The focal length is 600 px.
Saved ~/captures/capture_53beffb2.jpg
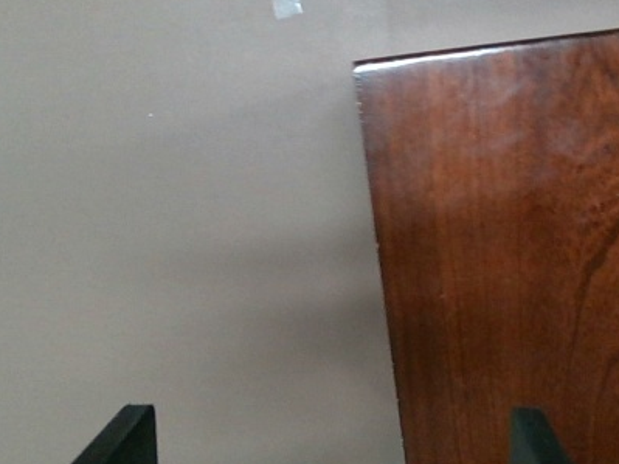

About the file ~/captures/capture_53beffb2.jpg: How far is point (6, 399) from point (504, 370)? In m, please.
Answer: 0.520 metres
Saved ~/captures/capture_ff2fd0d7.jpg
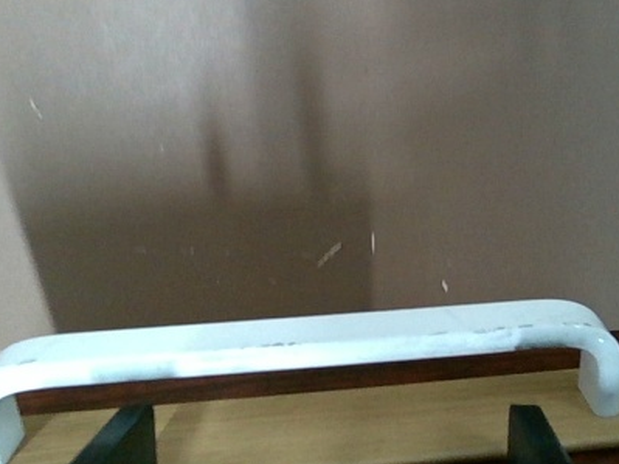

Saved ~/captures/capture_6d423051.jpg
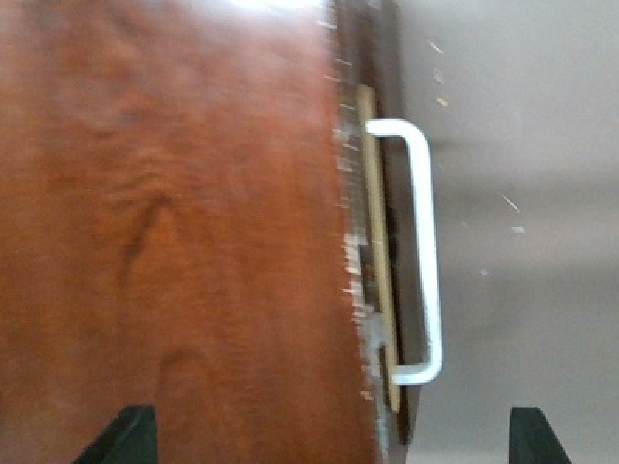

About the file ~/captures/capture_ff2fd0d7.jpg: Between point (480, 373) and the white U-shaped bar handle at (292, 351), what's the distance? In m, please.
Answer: 0.072 metres
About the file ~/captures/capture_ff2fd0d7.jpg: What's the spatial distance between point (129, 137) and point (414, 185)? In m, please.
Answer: 0.135 metres
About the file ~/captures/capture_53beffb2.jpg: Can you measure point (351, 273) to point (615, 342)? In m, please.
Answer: 0.273 metres
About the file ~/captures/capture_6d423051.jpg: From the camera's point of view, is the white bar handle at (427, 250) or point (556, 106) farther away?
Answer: point (556, 106)
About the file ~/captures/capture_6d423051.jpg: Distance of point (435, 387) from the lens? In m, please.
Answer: 0.549 metres
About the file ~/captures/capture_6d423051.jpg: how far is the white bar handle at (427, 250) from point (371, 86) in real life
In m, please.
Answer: 0.102 metres
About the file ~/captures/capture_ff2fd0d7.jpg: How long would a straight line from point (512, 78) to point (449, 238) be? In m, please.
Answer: 0.086 metres
